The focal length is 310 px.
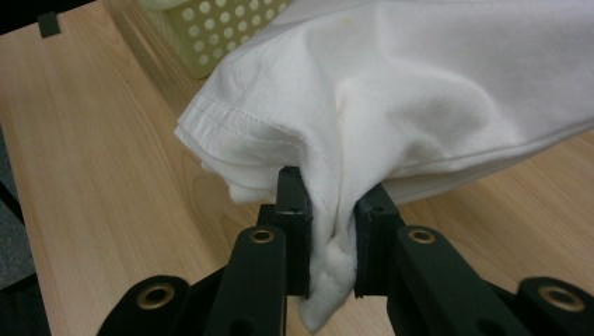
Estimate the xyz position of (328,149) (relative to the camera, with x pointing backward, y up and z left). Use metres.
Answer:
(-0.085, 0.005, -0.009)

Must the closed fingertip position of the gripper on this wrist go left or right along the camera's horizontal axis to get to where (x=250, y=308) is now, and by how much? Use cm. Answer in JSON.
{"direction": "left", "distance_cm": 1.6}

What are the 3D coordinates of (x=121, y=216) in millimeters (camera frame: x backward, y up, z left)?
(-233, -38, 135)

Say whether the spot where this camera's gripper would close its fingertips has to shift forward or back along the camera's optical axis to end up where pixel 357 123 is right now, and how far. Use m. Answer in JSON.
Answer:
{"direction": "back", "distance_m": 0.022}

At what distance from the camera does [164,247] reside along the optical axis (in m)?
0.22

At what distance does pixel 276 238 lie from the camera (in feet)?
0.23

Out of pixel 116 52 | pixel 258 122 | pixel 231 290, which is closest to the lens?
pixel 231 290

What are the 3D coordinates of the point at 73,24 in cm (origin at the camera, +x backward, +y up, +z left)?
(-35.7, 16.9, 26.3)

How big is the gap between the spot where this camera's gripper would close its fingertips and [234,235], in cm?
12.9

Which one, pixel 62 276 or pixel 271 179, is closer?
pixel 271 179

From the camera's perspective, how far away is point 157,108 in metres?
0.29

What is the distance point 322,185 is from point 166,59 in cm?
30.2

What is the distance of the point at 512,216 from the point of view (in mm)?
220

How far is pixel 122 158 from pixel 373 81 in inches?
9.43

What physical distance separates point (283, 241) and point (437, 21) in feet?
0.27

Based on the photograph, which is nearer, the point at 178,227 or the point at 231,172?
the point at 231,172

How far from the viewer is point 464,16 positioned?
93mm

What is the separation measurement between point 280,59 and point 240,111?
2.1 cm

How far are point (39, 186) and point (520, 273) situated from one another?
1.205ft

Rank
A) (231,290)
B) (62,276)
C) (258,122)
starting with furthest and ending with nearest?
(62,276) > (258,122) > (231,290)

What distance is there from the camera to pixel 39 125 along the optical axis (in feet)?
0.93

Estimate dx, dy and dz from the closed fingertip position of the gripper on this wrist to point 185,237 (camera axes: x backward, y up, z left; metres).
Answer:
(-0.110, -0.045, 0.090)

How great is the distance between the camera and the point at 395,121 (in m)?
0.09

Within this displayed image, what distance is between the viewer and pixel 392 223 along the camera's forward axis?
2.95 inches

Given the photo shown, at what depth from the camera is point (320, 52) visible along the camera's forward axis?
3.78 inches

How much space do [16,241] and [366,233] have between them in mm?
1226

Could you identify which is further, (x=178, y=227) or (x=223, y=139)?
(x=178, y=227)
